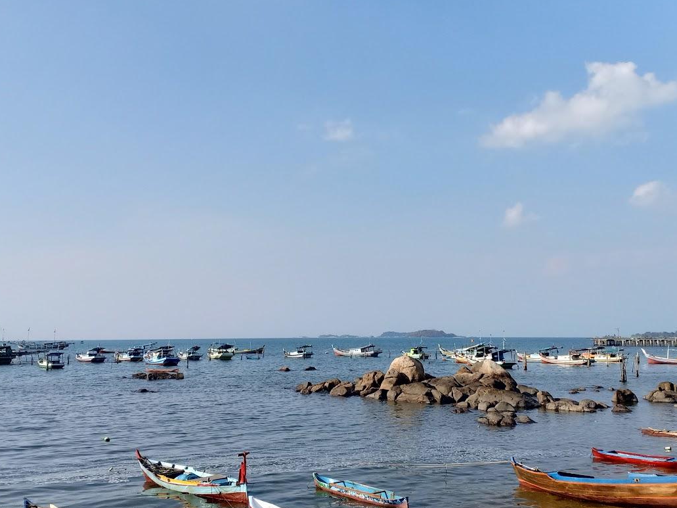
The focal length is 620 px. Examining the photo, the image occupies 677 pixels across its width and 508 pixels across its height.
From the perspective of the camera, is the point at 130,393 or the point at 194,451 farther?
the point at 130,393

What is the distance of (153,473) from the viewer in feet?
86.2

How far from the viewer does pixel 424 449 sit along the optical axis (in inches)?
1357

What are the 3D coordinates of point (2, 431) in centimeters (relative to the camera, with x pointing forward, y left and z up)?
(4327, 2294, -1221)

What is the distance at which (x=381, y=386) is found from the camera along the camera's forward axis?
59439mm

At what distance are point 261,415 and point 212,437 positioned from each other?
10.2 meters

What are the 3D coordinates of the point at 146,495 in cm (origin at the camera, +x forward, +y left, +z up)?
(2503, 769, -976)

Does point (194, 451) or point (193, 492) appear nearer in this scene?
point (193, 492)

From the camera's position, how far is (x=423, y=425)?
4318 centimetres

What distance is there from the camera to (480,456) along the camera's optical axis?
32651 mm

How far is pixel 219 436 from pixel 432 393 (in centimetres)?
2137

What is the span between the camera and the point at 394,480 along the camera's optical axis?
27.4m

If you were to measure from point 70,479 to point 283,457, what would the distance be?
33.6 feet

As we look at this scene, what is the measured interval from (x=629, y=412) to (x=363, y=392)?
952 inches

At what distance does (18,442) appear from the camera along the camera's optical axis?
38583mm

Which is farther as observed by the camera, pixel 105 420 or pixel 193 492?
pixel 105 420

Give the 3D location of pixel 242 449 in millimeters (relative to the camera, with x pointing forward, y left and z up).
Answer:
(34531, 5312, -10962)

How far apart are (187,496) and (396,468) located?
33.9 feet

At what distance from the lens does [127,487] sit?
87.1 feet

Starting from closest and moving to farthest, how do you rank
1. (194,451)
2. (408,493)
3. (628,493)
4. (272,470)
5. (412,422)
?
(628,493), (408,493), (272,470), (194,451), (412,422)

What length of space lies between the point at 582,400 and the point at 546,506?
3248 centimetres

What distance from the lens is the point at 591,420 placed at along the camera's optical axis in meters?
44.3

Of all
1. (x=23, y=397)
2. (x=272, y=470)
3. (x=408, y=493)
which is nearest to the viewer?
(x=408, y=493)
